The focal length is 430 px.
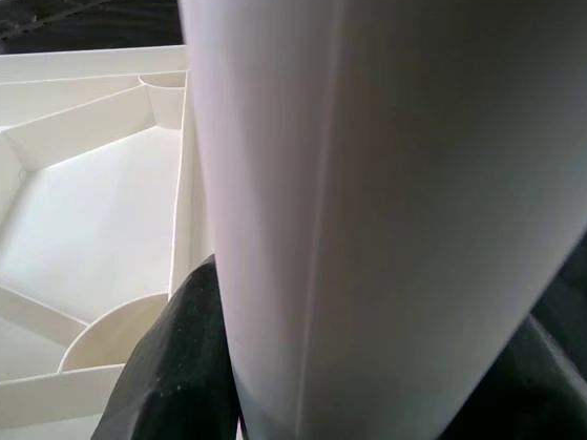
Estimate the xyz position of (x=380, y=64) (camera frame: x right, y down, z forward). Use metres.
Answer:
(0.008, -0.014, 0.039)

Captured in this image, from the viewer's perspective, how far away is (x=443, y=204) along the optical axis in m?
0.05

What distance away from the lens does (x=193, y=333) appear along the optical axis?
2.43 inches

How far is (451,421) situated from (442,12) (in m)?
0.06

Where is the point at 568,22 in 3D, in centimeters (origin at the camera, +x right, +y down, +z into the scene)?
(2.4, -1.7, 3.7)

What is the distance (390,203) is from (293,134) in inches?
0.50

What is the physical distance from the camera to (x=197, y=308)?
66 mm

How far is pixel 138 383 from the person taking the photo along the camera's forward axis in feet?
0.19

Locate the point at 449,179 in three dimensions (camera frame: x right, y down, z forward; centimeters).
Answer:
(1.6, -0.4, 4.4)

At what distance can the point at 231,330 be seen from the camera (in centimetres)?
6.0

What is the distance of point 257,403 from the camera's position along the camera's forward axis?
0.06 m

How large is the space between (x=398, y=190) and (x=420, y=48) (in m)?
0.01

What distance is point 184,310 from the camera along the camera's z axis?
0.07m

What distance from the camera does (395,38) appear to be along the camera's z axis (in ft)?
0.12

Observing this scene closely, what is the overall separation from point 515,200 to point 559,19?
0.02 m

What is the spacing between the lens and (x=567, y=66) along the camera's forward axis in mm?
39

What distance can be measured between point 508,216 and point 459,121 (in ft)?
0.05
